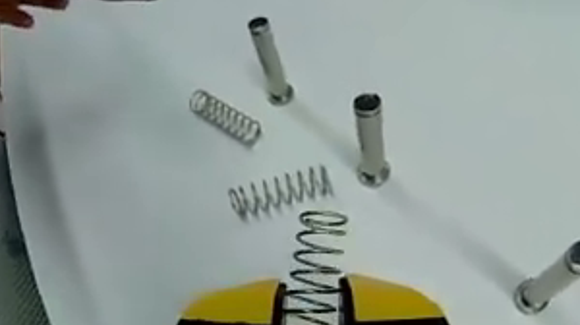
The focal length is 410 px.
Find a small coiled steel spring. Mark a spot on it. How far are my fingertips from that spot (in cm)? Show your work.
Where the fingertips would meet: pixel (310, 294), depth ≈ 12.5 cm
Small coiled steel spring: pixel (289, 188), depth ≈ 21.2 cm
Forward = object depth - fingertip depth = 21.2 - 12.5 = 8.7 cm
Right of the fingertips ≈ -0.9 cm
Down from the fingertips ≈ -1.9 cm
Straight-line distance = √(forward² + right² + down²) = √(8.7² + (-0.9)² + (-1.9)²) = 9.0 cm
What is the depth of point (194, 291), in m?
0.183
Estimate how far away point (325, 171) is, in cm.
21.5
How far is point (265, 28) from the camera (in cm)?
21.3
